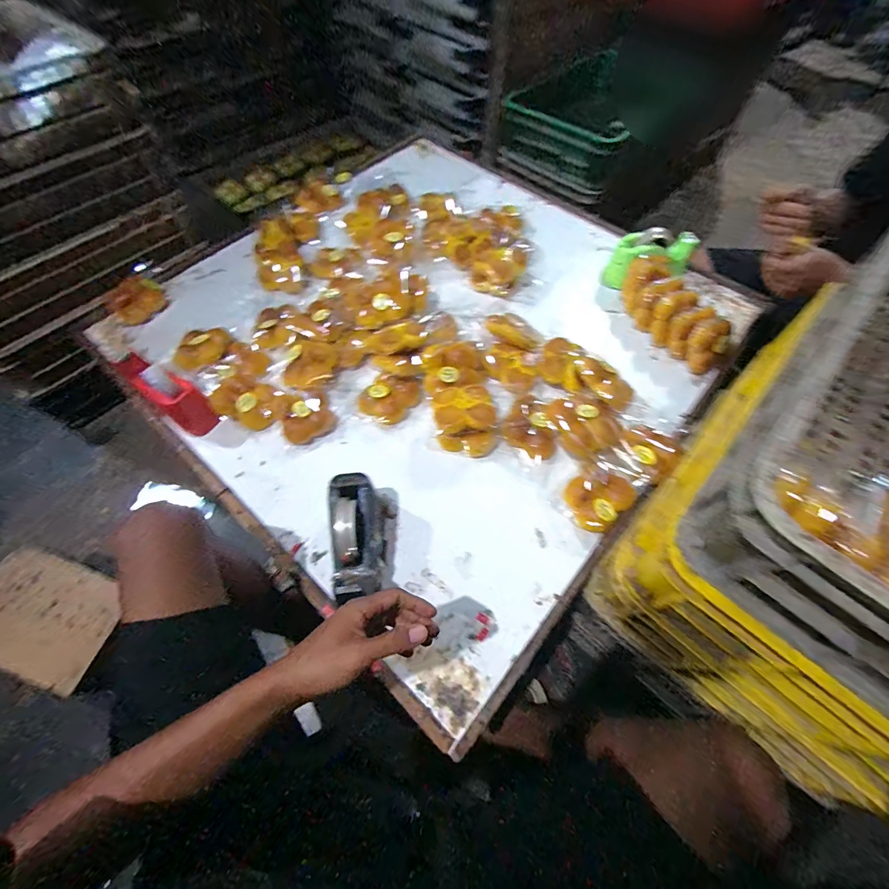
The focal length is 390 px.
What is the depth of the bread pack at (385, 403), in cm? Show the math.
Edge pixels: (358, 400), (420, 399)
Physical span: about 12.6 cm
Apparent span = sqrt((420 - 358)^2 + (400 - 399)^2) = 62 px
Depth = focal length * physical span / apparent span = 390 * 12.6 / 62 = 79.3 cm
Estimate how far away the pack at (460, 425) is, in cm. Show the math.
Edge pixels: (472, 384), (473, 458)
Physical span: about 14.2 cm
Apparent span = sqrt((473 - 472)^2 + (458 - 384)^2) = 74 px
Depth = focal length * physical span / apparent span = 390 * 14.2 / 74 = 74.8 cm
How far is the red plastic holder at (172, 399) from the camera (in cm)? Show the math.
Edge pixels: (123, 358), (215, 427)
Physical span: about 23.4 cm
Apparent span = sqrt((215 - 123)^2 + (427 - 358)^2) = 115 px
Depth = focal length * physical span / apparent span = 390 * 23.4 / 115 = 79.4 cm
